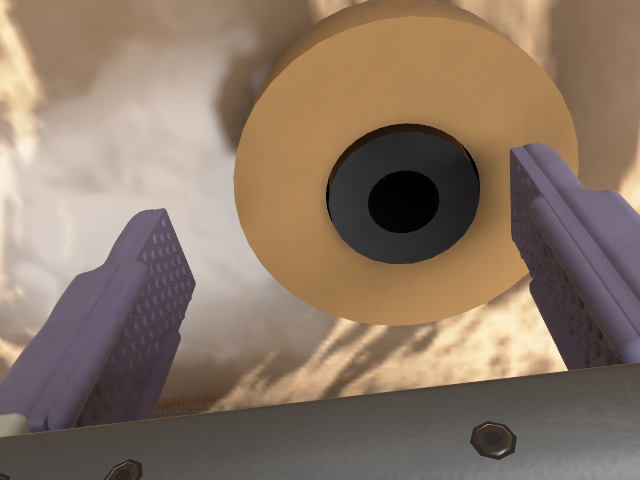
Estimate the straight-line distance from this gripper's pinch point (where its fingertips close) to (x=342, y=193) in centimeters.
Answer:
1.3

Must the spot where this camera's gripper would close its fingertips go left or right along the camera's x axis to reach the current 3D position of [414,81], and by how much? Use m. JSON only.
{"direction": "right", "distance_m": 0.021}

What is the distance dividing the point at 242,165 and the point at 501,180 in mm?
79

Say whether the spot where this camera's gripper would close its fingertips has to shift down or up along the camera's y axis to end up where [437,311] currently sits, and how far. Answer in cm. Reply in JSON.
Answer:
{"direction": "down", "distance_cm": 3.1}

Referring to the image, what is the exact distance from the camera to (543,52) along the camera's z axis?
6.96 inches

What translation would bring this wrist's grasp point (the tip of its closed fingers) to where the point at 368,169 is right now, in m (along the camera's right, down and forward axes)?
(0.009, -0.016, 0.005)

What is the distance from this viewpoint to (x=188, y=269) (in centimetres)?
16.2

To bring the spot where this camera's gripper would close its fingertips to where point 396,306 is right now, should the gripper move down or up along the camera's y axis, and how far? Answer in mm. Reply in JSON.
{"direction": "down", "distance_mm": 29}

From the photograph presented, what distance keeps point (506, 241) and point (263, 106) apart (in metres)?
0.089

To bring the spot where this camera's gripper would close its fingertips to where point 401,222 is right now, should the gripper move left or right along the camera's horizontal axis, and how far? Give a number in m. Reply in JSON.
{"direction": "right", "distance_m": 0.021}

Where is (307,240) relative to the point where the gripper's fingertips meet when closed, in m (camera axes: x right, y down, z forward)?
(-0.010, 0.005, 0.024)

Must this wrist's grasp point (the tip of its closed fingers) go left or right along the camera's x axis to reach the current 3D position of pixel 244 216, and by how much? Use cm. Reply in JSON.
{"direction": "left", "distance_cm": 3.0}

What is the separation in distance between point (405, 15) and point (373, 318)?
10.3 centimetres

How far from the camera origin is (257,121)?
15.6 cm

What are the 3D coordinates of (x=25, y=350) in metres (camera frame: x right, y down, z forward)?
(-0.059, 0.022, 0.107)

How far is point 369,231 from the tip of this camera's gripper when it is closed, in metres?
0.020

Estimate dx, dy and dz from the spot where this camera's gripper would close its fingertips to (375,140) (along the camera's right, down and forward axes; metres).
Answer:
(0.010, -0.023, 0.000)

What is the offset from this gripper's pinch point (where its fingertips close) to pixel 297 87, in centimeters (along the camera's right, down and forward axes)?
(-1.2, -3.8, -0.3)

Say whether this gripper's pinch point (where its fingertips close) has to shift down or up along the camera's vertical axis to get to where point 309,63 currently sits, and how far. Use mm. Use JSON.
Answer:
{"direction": "up", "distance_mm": 43}

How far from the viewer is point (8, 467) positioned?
0.226 feet
